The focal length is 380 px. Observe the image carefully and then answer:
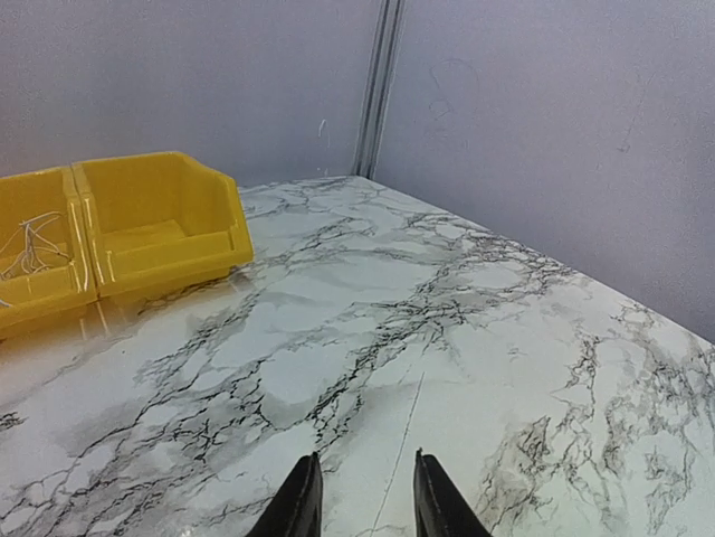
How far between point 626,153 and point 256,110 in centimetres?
53.8

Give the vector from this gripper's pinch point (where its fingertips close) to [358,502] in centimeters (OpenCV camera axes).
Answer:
(-0.4, 4.7, 5.4)

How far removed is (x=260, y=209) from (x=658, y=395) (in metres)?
0.46

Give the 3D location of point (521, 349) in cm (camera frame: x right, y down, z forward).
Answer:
(12.1, 5.6, 27.0)

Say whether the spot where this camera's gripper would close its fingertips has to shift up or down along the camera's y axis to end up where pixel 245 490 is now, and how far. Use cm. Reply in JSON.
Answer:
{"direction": "down", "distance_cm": 4.1}

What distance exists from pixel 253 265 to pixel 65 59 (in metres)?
0.35

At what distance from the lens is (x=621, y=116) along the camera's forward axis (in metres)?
0.40

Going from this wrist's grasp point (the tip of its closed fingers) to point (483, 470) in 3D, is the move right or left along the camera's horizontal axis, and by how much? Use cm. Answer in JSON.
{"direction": "right", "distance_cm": 6.0}

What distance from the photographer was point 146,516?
4.64 inches

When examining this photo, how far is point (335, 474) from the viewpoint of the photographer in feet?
0.52

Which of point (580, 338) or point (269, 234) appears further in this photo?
point (269, 234)

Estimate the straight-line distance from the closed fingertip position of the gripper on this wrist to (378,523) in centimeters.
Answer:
7.1

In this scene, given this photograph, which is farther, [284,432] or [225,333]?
[225,333]

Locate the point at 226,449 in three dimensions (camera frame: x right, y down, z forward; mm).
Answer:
(-66, 83, 160)

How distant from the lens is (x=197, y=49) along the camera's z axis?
413mm

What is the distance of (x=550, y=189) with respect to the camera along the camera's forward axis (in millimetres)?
500

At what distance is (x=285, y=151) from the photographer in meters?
0.60

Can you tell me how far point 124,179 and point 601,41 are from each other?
0.61m

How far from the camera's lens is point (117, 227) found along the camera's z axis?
1.099 feet

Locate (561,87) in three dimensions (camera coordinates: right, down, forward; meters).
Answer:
(0.282, -0.269, 0.443)

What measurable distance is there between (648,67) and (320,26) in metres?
0.50

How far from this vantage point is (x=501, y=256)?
1.432ft

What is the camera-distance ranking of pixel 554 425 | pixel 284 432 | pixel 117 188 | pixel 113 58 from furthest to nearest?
pixel 113 58 → pixel 117 188 → pixel 554 425 → pixel 284 432

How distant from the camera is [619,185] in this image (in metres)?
0.42

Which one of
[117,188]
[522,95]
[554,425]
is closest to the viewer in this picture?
[554,425]

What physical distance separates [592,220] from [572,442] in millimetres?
382

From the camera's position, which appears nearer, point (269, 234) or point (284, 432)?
point (284, 432)
